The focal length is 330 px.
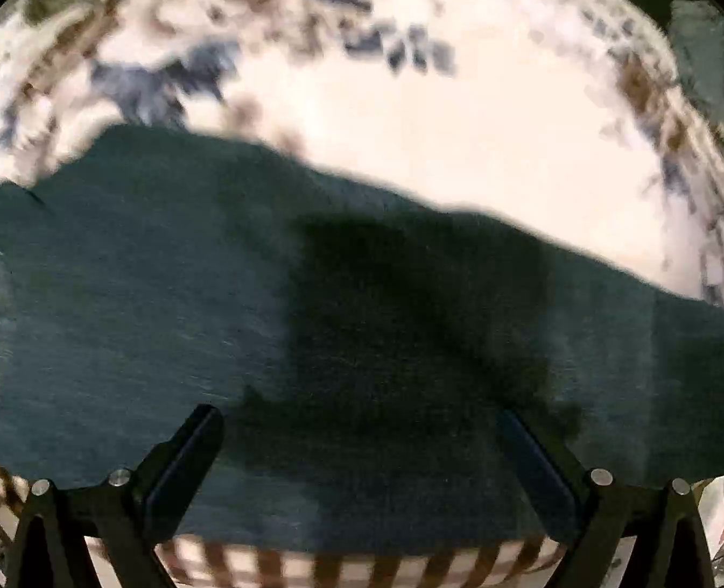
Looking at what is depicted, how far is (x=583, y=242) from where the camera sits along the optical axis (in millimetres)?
139

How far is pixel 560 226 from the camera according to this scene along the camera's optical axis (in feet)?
0.457

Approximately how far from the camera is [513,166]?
144 millimetres

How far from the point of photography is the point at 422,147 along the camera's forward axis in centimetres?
14.7

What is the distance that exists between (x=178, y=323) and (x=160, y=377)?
26mm

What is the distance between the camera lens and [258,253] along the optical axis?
12.8 centimetres

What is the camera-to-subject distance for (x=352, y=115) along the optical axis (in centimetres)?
15.0

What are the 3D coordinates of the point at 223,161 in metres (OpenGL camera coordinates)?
(-0.067, 0.065, -0.138)

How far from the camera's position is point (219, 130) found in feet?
0.479

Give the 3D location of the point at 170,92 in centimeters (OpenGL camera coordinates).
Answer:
(-12.0, 12.9, -14.8)

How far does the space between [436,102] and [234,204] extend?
0.120m

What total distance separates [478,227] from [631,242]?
109 mm

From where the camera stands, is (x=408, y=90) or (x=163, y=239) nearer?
(x=163, y=239)

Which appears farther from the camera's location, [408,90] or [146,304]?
[408,90]

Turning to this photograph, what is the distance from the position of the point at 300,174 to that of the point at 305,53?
0.093m

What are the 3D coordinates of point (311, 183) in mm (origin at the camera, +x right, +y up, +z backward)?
(-23, 50, -139)

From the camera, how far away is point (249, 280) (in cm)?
12.6

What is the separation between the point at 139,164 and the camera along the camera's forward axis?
0.133 meters

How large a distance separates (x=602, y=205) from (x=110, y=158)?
28.5 cm

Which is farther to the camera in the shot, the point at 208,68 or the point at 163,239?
the point at 208,68
